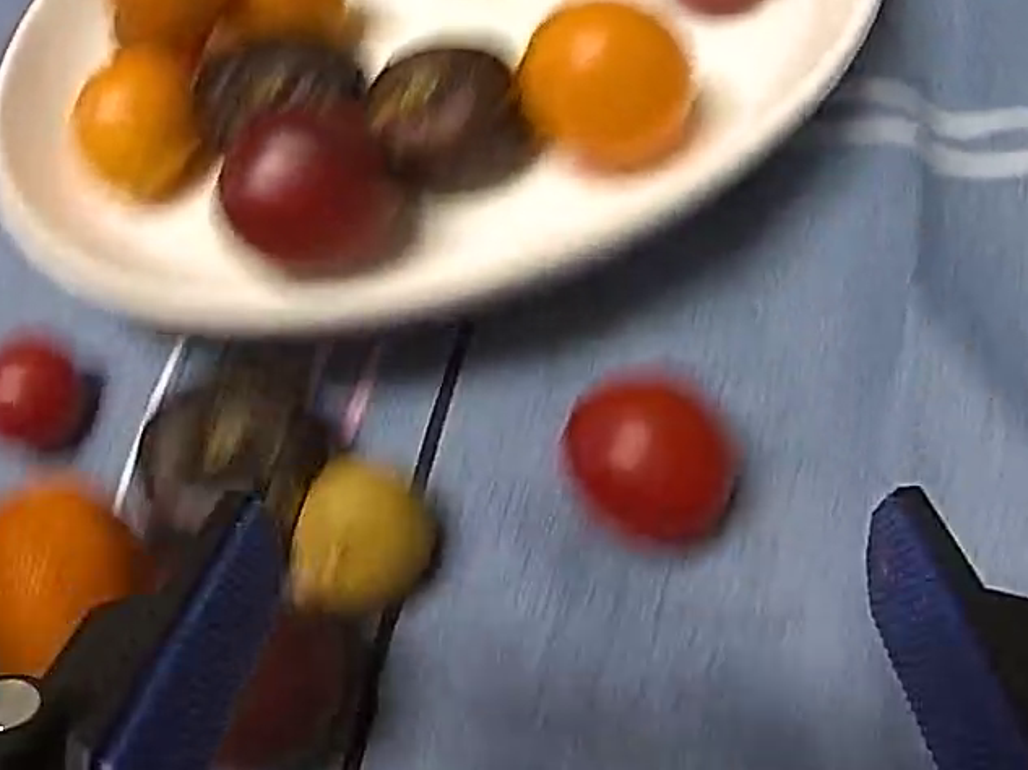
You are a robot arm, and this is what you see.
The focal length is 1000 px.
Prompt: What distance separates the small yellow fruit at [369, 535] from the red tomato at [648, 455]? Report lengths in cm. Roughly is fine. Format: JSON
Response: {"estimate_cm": 5}

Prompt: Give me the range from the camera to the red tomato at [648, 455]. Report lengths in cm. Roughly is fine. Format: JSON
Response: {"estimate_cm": 16}

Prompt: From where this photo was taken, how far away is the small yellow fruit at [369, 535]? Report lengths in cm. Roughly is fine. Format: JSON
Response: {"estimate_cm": 17}

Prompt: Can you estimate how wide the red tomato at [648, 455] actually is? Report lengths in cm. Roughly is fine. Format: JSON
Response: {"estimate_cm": 3}

